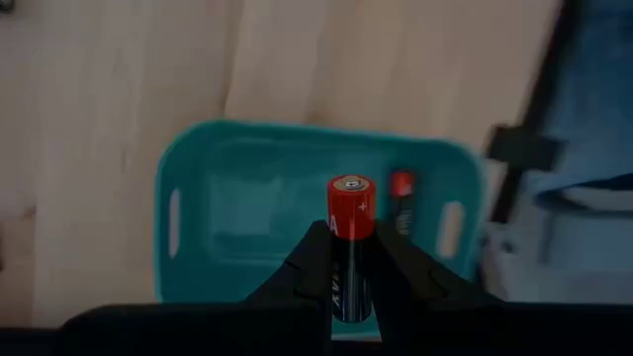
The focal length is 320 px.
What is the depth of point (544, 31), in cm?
21.5
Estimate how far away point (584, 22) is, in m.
0.219
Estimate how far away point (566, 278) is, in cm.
27.3
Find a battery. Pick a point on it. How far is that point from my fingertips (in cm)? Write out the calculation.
Where the fingertips would meet: pixel (348, 237), depth ≈ 11.0 cm
Battery: pixel (350, 188), depth ≈ 9.3 cm
Ahead = object depth − fingertip depth = 9.3 − 11.0 = -1.7 cm
Right of the fingertips ≈ -0.1 cm
Down from the fingertips ≈ -1.7 cm
Straight-line distance = √(ahead² + right² + down²) = √((-1.7)² + (-0.1)² + (-1.7)²) = 2.4 cm
